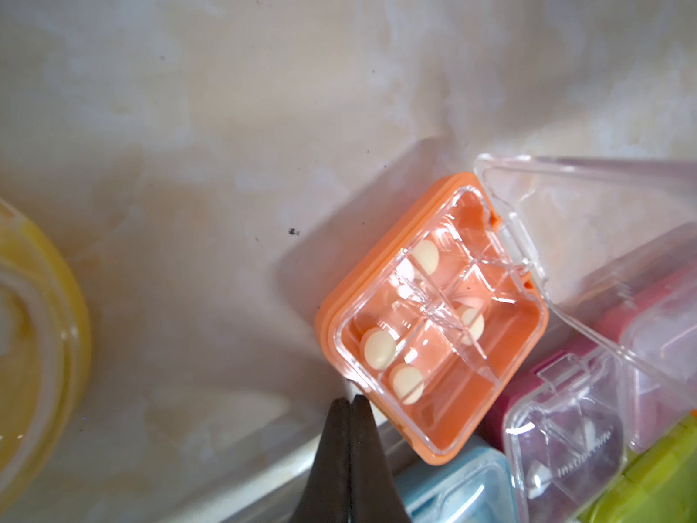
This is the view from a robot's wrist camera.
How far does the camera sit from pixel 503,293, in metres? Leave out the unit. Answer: 0.112
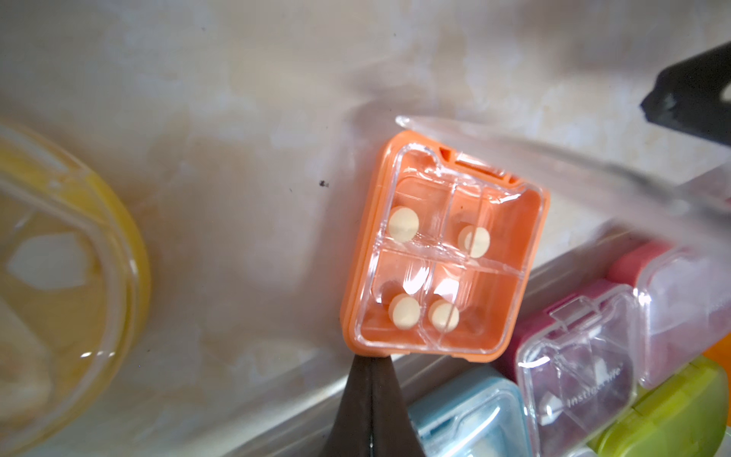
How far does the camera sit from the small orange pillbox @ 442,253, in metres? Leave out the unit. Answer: 0.095
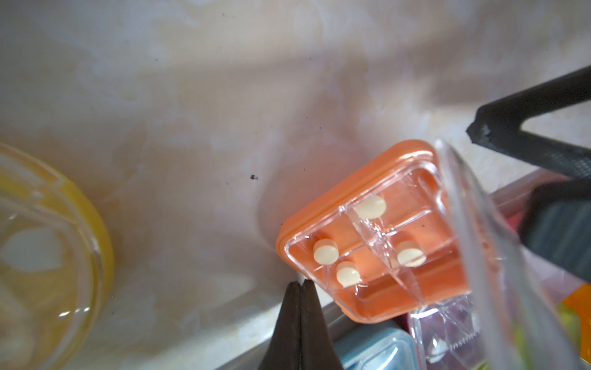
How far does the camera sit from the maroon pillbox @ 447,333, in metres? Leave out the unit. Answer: 0.116
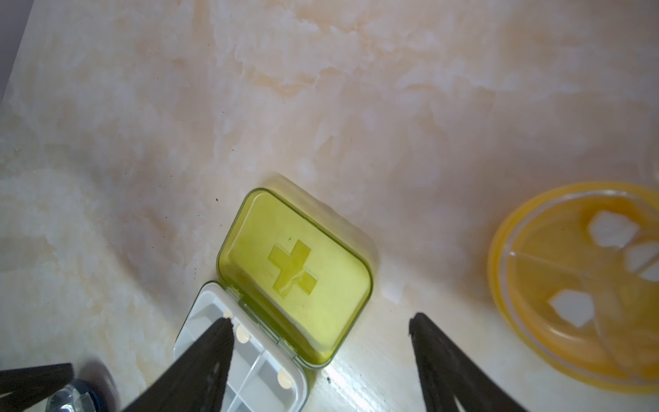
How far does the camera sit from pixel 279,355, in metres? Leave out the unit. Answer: 0.152
